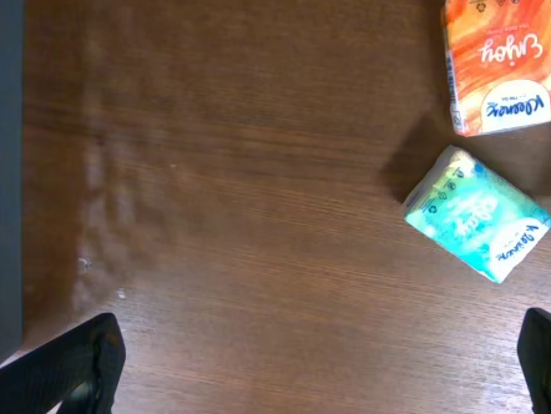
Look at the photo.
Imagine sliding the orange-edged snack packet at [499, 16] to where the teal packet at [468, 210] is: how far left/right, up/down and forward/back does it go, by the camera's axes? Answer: Left 0.3 inches / down 4.0 inches / forward 1.0 inches.
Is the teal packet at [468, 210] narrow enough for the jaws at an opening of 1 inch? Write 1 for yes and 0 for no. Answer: 0
